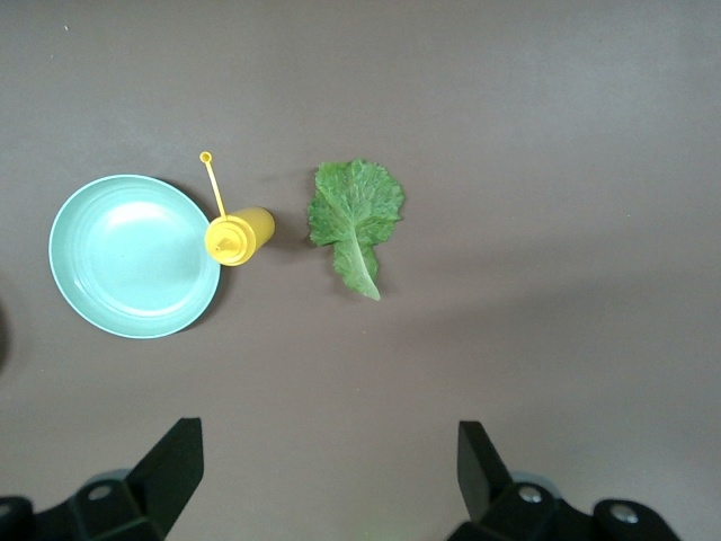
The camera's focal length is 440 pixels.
What forward advance puts the fingertips level with the leaf?
About 37.8 centimetres.
In the wrist view, how should the gripper be shifted to sit in line with the leaf?
0.4 centimetres to the right; 9.5 centimetres up.
